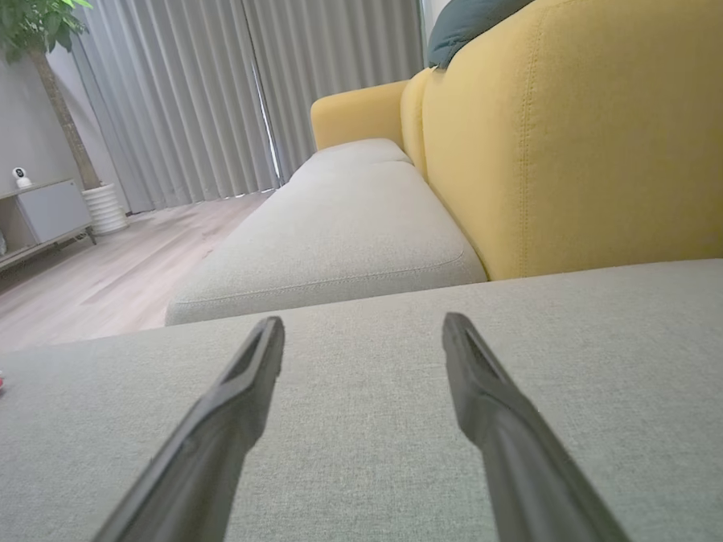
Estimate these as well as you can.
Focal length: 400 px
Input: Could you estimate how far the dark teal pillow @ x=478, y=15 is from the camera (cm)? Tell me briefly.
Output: The range from the camera to the dark teal pillow @ x=478, y=15 is 98.7 cm.
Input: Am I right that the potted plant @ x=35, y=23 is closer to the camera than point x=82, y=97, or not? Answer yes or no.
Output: yes
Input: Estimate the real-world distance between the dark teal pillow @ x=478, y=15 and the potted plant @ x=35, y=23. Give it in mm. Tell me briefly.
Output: Going straight from the dark teal pillow @ x=478, y=15 to the potted plant @ x=35, y=23 covers 3146 mm.
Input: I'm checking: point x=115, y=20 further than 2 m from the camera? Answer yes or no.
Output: yes
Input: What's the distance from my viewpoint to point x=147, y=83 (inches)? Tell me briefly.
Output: The depth of point x=147, y=83 is 139.3 in.
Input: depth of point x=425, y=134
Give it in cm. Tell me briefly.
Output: The distance from the camera to point x=425, y=134 is 150.1 cm.
